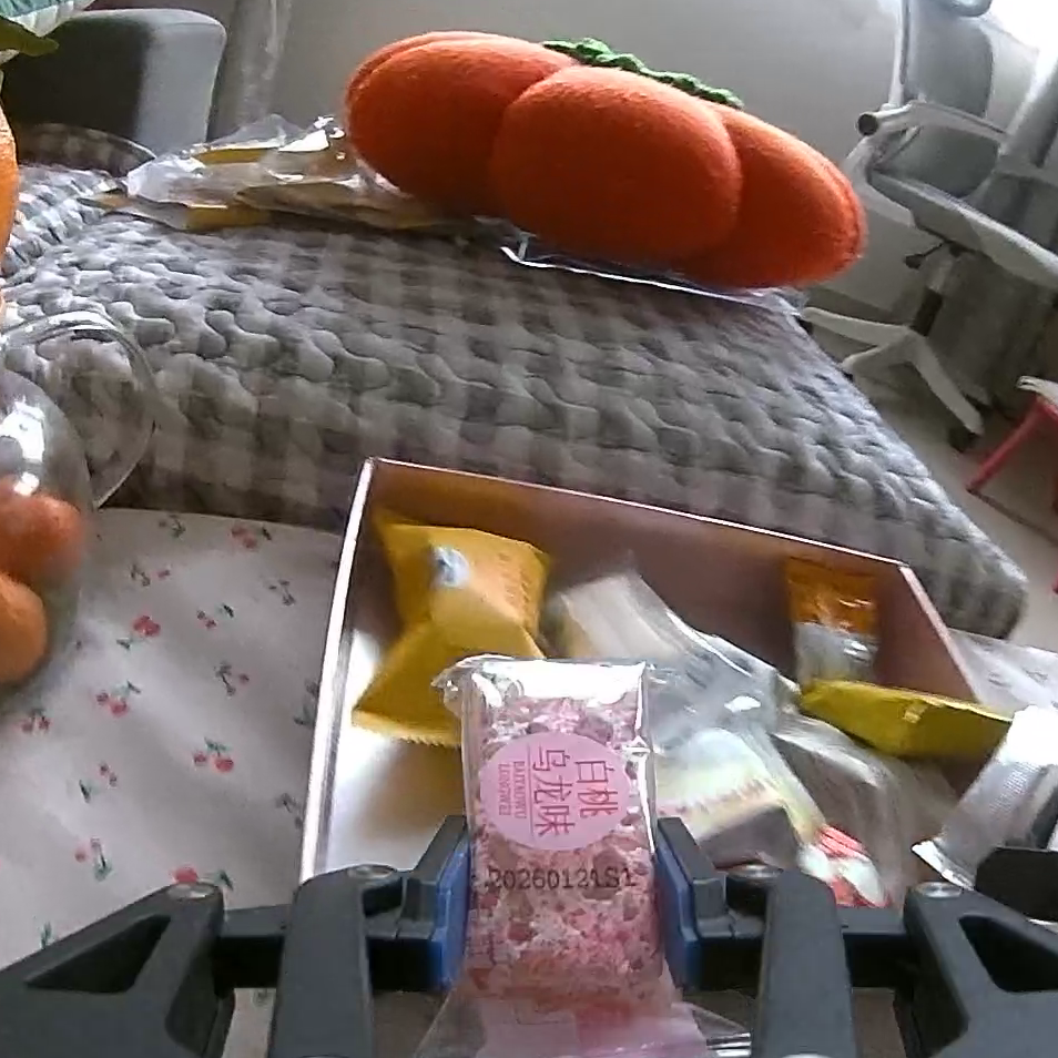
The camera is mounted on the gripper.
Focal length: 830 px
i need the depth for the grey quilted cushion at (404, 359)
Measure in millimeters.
about 346 mm
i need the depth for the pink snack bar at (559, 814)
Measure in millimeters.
about 140 mm
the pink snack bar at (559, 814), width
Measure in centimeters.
about 3.1 cm
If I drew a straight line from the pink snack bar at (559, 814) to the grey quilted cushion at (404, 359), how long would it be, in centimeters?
about 26.7 cm
